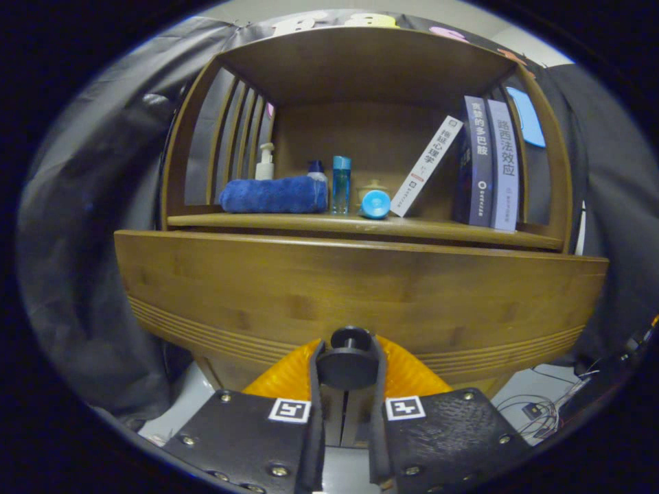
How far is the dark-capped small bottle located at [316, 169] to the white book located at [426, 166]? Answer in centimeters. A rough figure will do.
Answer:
~26 cm
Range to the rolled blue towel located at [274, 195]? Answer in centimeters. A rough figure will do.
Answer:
Somewhere near 32 cm.
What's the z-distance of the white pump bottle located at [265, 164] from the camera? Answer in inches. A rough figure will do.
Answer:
Depth: 19 in.
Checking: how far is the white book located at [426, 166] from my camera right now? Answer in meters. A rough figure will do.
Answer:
0.34 m from the camera.
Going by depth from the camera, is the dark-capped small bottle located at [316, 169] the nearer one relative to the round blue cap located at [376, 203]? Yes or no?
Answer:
no
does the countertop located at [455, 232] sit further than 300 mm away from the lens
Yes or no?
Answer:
no
